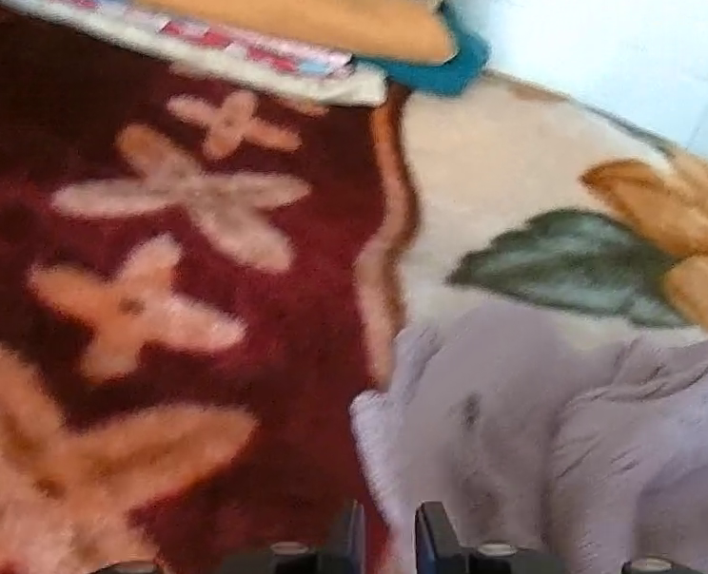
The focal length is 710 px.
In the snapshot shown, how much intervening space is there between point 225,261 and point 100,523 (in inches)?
7.06

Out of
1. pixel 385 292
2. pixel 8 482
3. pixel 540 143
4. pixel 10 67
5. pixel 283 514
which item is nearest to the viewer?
pixel 8 482

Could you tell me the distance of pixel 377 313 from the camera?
1.252 feet

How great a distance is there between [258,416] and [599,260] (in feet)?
1.164

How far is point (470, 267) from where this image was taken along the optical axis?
470 millimetres

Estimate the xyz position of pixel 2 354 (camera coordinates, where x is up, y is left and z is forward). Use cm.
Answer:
(-2.6, 15.1, 27.5)

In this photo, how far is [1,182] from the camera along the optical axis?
14.23 inches

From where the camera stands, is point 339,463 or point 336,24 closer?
point 339,463

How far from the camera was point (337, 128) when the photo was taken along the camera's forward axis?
0.580 meters

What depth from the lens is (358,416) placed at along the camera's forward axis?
12.33 inches

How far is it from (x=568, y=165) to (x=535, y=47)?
0.920 feet

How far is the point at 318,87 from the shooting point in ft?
1.964

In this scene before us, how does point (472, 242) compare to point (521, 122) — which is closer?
point (472, 242)

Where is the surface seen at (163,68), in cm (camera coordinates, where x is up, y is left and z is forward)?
(18.5, 16.0, 56.0)

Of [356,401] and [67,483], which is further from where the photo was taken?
[356,401]

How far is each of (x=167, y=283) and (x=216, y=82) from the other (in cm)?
28.4

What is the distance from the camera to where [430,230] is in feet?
1.663

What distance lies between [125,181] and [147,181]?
15 mm

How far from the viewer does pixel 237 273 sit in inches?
14.72

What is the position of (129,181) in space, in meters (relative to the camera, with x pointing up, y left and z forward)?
(0.067, 0.139, 0.422)

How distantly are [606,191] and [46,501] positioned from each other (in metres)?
0.564

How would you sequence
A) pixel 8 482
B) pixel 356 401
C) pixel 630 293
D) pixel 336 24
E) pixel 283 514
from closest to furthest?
pixel 8 482
pixel 283 514
pixel 356 401
pixel 630 293
pixel 336 24

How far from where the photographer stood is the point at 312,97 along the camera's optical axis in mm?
597
